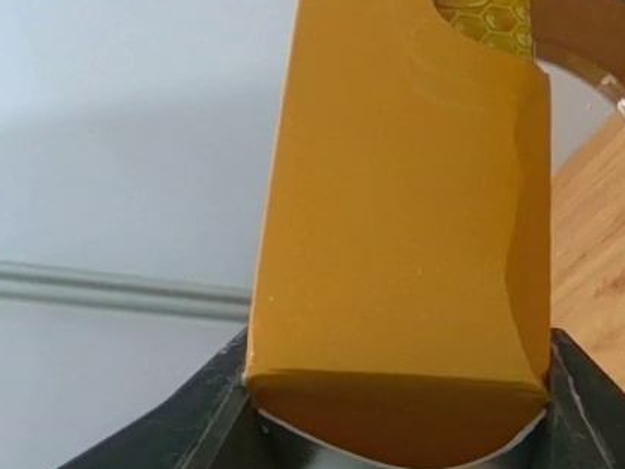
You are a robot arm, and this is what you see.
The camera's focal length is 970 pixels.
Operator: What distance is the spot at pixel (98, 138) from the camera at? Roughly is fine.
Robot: ~786 mm
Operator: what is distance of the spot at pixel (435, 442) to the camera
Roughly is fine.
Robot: ~121 mm
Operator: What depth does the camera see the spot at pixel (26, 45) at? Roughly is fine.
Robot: ~682 mm
